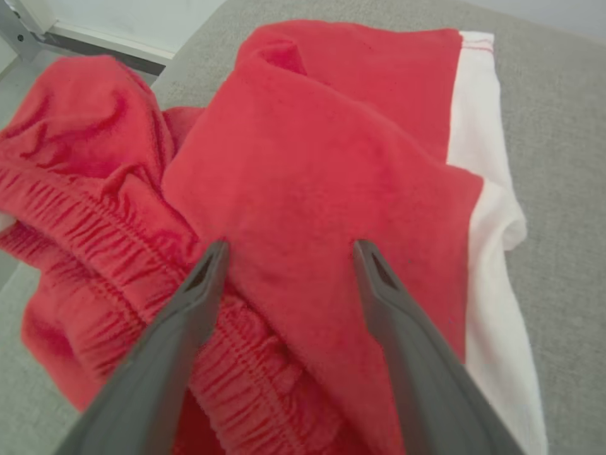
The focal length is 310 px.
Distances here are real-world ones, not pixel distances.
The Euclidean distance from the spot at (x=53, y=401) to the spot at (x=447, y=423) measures 14.3 cm.
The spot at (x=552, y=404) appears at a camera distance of 10.7 cm.
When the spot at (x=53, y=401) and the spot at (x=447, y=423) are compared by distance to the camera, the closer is the spot at (x=447, y=423).
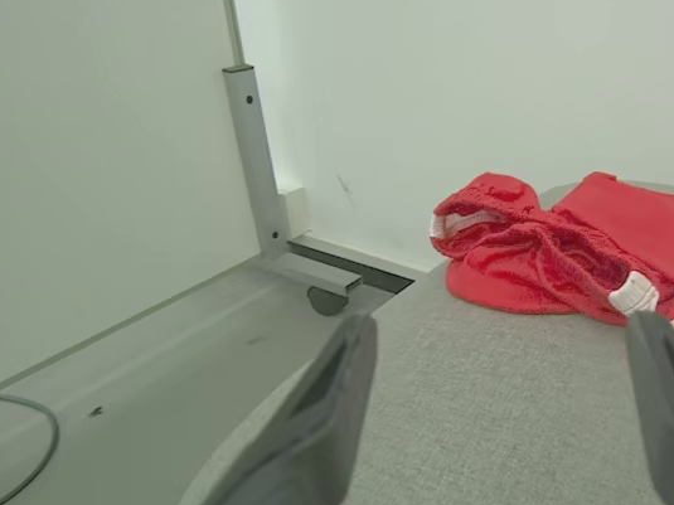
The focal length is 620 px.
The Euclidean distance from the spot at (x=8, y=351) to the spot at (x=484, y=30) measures 70.0 cm.
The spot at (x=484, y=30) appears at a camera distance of 77.4 cm.
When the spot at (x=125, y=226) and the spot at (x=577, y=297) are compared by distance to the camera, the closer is the spot at (x=577, y=297).
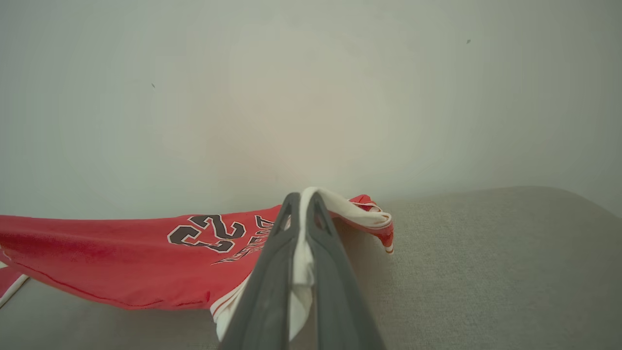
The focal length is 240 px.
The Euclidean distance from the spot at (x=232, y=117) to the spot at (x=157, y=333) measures 37.3 cm.
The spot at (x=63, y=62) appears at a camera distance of 45.3 cm.
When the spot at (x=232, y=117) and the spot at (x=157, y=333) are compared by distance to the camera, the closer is the spot at (x=157, y=333).
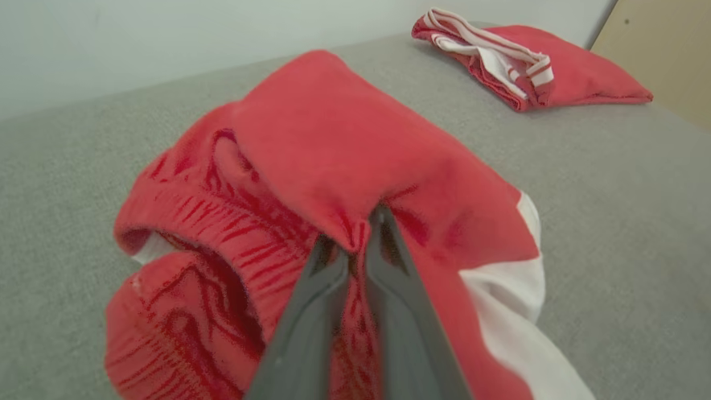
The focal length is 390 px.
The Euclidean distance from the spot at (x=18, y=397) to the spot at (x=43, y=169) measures 13.9 cm.
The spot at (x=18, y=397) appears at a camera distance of 13.2 cm.
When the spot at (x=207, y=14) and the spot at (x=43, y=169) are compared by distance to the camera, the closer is the spot at (x=43, y=169).
